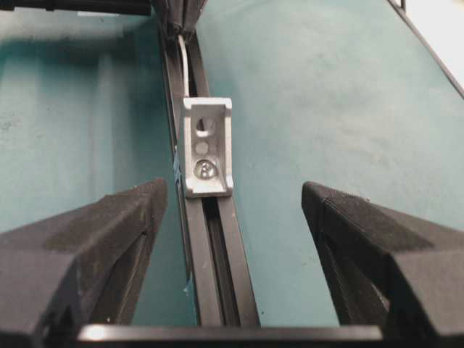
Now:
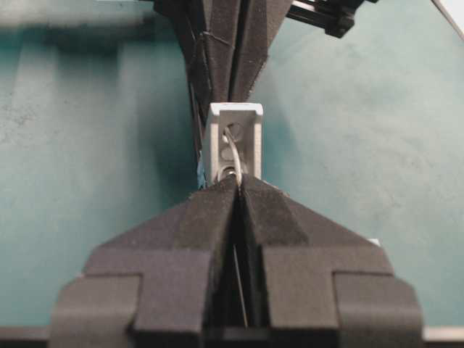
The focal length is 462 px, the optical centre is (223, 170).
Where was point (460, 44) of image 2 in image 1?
[425, 53]
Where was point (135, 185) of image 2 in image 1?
[114, 185]
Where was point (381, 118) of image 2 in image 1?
[350, 121]
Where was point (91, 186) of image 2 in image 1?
[72, 186]
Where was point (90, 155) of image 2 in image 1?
[72, 157]
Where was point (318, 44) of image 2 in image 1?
[292, 55]
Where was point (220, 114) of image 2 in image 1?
[192, 108]
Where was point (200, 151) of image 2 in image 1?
[175, 146]
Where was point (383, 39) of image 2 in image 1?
[352, 49]
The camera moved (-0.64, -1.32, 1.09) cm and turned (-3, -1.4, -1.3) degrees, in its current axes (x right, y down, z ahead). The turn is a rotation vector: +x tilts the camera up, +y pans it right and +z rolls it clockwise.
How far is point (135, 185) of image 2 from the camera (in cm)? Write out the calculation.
Same point in image 1: (114, 185)
Lens distortion: small
Without the rotation = (114, 185) rotated by (3, 1.4, 1.3) degrees = (126, 158)
Shift in y = 158 - 185 = -27 px
Pixels from centre = 158 - 170 = -12 px
Depth = (focal length * move down - pixels from centre * move ahead) / shift = (462 * (-1.32) - (-12) * 1.09) / (-27) = (-609.84 - (-13.08)) / (-27) = -596.76 / (-27) = 22.1 cm
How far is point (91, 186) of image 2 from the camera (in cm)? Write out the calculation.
Same point in image 1: (72, 186)
Lens distortion: small
Without the rotation = (72, 186) rotated by (3, 1.4, 1.3) degrees = (84, 158)
Shift in y = 158 - 186 = -28 px
Pixels from centre = 158 - 170 = -12 px
Depth = (focal length * move down - pixels from centre * move ahead) / shift = (462 * (-1.32) - (-12) * 1.09) / (-28) = (-609.84 - (-13.08)) / (-28) = -596.76 / (-28) = 21.3 cm
